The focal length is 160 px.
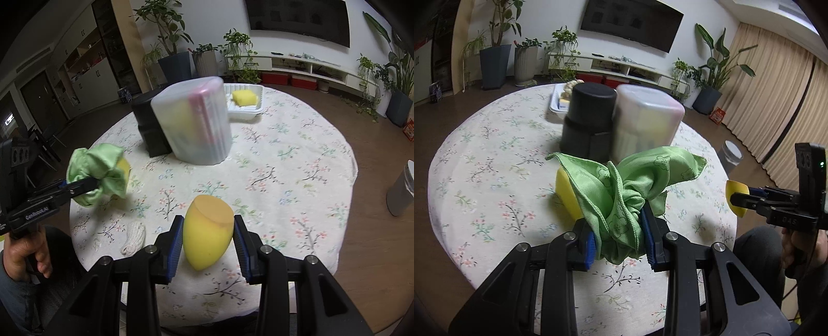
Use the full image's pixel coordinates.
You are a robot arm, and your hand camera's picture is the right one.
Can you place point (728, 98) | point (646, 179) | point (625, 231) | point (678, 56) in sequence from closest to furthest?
point (625, 231) → point (646, 179) → point (678, 56) → point (728, 98)

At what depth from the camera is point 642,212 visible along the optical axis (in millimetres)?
101

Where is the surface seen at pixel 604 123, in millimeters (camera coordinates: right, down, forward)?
(-21, -61, 229)

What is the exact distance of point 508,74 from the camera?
1.496 metres

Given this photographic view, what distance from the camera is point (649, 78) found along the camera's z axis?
206.1 cm

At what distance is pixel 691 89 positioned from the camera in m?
2.214

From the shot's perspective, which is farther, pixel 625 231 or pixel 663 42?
pixel 663 42

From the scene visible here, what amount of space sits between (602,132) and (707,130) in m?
2.238

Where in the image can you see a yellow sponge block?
(566, 193)

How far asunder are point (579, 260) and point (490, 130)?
1.079 ft

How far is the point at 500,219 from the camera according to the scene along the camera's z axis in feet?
0.487

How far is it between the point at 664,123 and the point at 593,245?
0.202 meters

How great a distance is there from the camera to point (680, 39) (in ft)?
5.847

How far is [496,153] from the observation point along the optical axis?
21.4 centimetres

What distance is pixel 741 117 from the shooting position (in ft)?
7.144

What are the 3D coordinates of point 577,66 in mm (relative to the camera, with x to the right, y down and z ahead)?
(-484, -1138, 1534)

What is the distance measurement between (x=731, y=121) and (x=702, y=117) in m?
0.698

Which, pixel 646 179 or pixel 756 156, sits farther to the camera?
pixel 756 156
